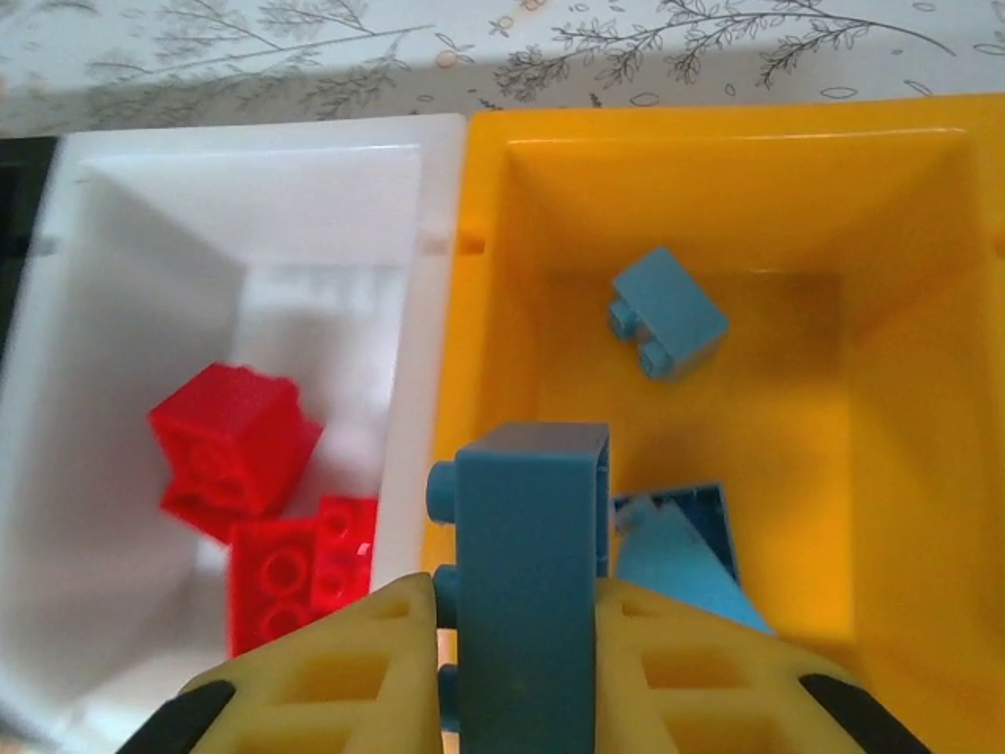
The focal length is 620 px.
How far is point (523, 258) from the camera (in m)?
0.17
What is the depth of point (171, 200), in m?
0.19
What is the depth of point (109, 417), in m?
0.18
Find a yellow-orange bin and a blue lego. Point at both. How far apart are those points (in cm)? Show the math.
Yellow-orange bin: pixel (839, 226), depth ≈ 17.0 cm
Blue lego: pixel (661, 310), depth ≈ 16.1 cm
Offset in the image plane ≈ 5.8 cm
Depth offset = 17.0 - 16.1 = 0.9 cm
Straight-line distance = √(offset in the image plane² + depth offset²) = √(5.8² + 0.9²) = 5.9 cm
